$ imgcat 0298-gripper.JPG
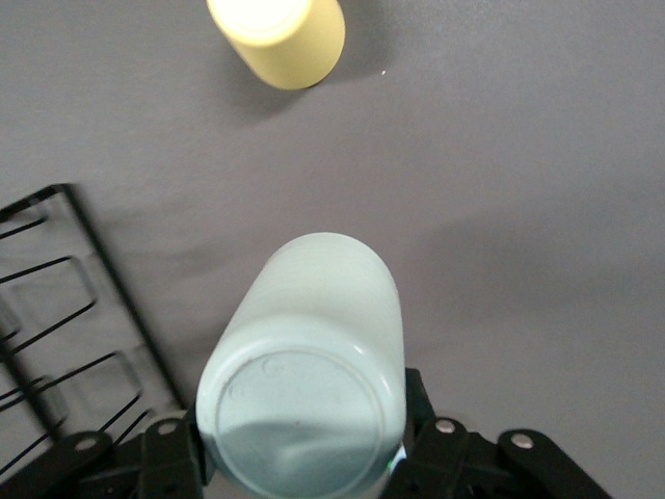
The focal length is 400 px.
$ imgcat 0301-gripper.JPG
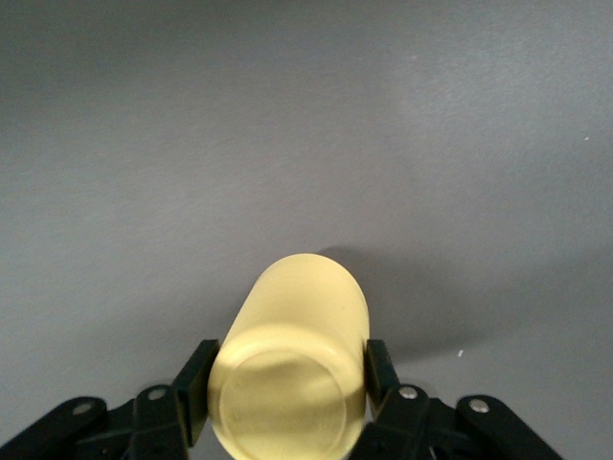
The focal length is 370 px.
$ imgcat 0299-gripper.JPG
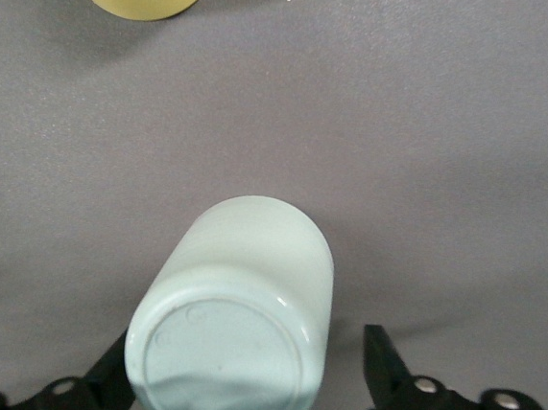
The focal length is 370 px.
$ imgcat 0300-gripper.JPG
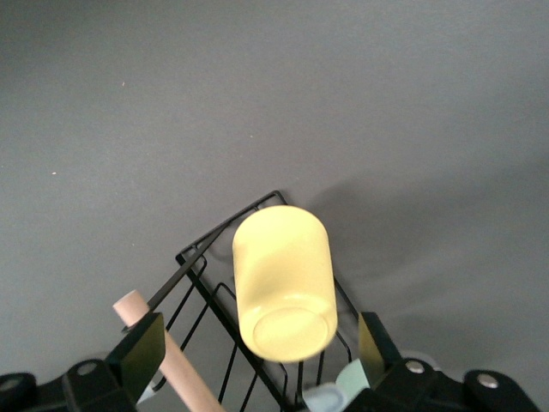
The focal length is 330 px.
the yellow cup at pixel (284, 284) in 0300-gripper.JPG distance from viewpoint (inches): 7.2
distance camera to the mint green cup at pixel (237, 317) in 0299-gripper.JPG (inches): 3.9
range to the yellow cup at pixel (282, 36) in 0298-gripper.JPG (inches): 8.3
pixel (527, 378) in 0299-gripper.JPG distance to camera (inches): 7.3
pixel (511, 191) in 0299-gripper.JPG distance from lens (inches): 6.8
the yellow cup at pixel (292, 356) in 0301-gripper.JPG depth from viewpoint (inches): 4.8
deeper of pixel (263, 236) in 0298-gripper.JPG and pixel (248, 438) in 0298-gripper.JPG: pixel (263, 236) in 0298-gripper.JPG
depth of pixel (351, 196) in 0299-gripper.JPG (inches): 6.9
